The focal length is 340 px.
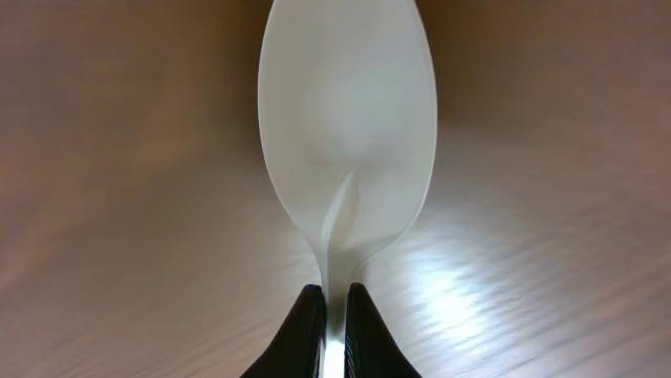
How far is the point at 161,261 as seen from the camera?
0.130 metres

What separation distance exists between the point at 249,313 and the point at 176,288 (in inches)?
1.20

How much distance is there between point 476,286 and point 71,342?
179mm

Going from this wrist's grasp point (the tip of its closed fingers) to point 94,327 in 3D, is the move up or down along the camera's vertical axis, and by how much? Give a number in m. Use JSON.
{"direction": "down", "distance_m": 0.027}

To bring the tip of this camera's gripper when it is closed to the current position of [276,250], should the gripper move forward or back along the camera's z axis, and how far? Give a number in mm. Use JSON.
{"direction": "forward", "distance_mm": 26}

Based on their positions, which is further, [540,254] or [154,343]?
[154,343]

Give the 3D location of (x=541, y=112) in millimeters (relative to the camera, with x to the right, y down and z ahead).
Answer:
(57, -20, 92)

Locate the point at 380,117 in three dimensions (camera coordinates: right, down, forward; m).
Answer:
(0.013, -0.020, 0.094)

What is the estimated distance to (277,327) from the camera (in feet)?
0.440

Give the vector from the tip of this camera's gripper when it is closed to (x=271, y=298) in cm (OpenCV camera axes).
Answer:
(-2.3, 0.7, 3.5)

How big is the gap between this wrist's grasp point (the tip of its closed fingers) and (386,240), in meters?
0.029

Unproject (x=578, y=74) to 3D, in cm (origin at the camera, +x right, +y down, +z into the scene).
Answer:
(6.3, -2.9, 8.7)

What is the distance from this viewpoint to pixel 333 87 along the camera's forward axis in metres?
0.093

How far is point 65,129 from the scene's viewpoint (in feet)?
0.377

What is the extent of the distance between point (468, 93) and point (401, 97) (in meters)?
0.019

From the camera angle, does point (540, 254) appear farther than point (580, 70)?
Yes

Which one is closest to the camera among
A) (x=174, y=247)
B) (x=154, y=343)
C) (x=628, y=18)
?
(x=628, y=18)

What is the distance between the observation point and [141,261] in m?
0.132

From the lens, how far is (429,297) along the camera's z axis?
0.390 ft

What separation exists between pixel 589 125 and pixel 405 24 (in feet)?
0.186

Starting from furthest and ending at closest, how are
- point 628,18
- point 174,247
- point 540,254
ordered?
point 174,247, point 540,254, point 628,18

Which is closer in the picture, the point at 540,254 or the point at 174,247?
the point at 540,254

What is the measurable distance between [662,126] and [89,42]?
0.537 ft

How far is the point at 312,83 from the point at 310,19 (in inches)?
0.63

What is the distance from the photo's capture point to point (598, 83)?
3.43 inches

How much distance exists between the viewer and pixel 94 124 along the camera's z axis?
4.43 inches

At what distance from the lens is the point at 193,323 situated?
0.140 meters
